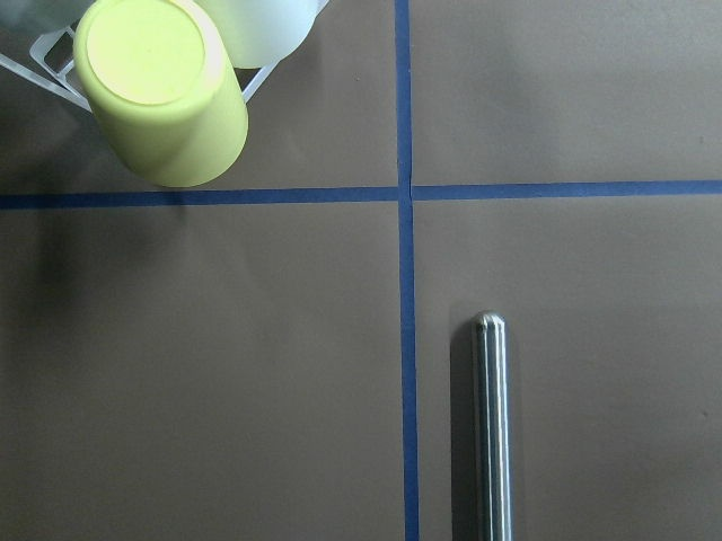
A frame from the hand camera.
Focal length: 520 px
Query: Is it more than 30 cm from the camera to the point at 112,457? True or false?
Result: true
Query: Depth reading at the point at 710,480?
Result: 36 cm from the camera.
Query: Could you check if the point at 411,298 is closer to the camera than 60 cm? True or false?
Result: true
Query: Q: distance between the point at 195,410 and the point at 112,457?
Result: Looks like 7 cm.
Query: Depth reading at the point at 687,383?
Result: Looks like 36 cm.
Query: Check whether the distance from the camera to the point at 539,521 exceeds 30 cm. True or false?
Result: true
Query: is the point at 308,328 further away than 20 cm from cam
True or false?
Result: true
